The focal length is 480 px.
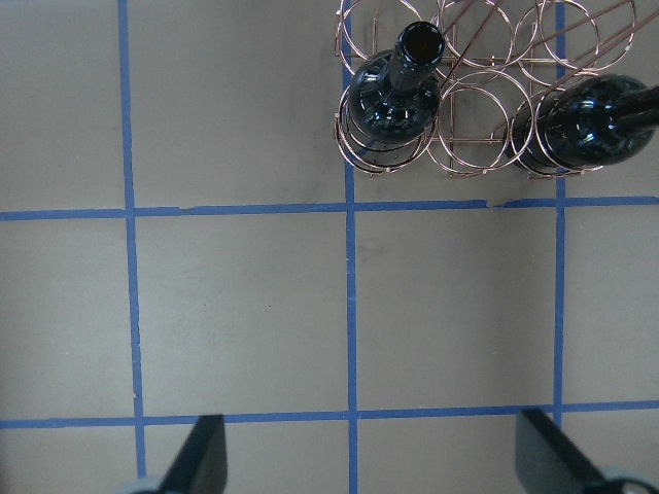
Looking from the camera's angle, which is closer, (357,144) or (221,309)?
(357,144)

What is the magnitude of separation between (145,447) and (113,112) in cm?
37.9

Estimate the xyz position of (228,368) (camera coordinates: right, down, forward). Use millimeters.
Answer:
(-123, 142, 541)

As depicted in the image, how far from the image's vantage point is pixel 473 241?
53.6cm

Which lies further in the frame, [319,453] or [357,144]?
[319,453]

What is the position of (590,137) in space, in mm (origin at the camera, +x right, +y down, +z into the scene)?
(197, -83, 367)

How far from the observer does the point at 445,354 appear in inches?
21.44

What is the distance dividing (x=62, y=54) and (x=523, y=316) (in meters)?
0.59

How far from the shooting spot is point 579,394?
1.805ft

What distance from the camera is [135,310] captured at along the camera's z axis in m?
0.54

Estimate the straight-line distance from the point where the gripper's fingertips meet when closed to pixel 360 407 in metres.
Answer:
0.41

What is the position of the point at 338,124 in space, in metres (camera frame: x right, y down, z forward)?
(0.002, -0.110, 0.436)

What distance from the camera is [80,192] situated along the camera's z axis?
1.721ft

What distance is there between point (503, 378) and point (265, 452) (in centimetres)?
28.7

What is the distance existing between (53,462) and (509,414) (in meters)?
0.53

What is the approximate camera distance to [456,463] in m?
0.55

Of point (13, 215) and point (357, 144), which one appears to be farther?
point (13, 215)

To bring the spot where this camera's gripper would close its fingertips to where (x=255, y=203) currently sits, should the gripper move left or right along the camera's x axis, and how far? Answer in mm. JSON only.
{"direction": "left", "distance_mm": 100}

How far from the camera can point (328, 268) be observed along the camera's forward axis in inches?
21.09

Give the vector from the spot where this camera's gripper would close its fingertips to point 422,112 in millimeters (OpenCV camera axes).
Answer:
(54, -158, 197)

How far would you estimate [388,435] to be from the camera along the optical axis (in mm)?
550

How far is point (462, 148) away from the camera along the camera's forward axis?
20.87 inches

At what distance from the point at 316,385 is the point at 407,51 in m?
0.39

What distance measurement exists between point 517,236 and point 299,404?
1.030ft

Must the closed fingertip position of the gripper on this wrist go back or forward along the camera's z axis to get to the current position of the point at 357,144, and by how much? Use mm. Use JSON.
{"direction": "forward", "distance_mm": 272}
